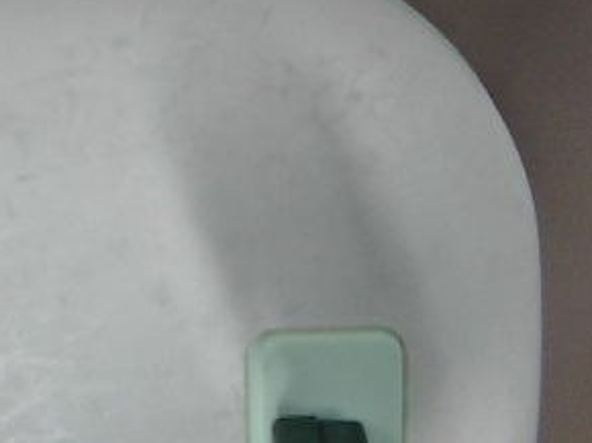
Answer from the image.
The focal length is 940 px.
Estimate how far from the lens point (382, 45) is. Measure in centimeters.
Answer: Approximately 15.0 cm.
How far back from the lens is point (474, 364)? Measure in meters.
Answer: Approximately 0.162 m.
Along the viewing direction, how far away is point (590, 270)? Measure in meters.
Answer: Approximately 0.350 m.
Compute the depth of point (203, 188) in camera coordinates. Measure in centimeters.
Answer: Approximately 15.0 cm.
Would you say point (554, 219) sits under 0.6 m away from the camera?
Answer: Yes.
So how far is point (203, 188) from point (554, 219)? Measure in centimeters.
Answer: Approximately 22.2 cm.
